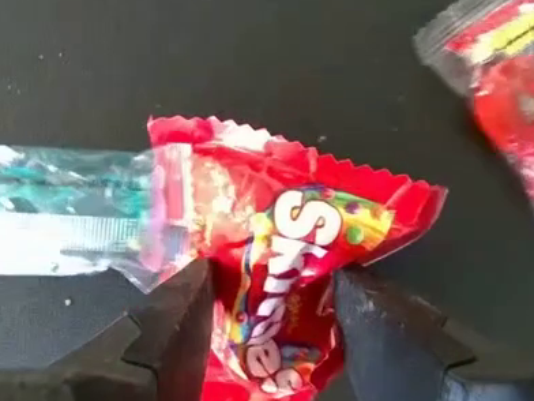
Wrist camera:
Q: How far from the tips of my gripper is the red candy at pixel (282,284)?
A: Approximately 13 millimeters.
